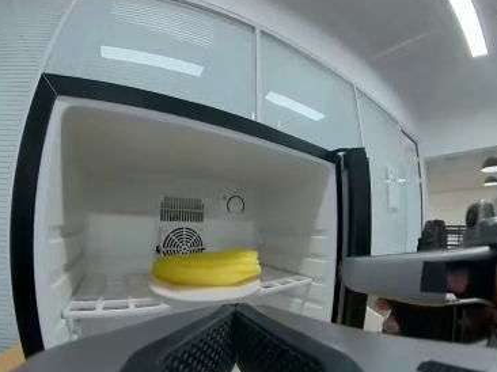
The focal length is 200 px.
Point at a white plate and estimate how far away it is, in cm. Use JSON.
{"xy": [197, 295], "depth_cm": 24.2}
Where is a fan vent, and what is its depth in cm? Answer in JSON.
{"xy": [182, 242], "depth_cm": 37.3}
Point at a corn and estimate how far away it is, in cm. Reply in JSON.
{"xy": [230, 268], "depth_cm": 26.3}
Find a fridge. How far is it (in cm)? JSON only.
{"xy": [128, 177], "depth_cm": 33.0}
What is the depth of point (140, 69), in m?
0.78
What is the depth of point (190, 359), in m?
0.07
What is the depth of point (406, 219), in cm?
206.0
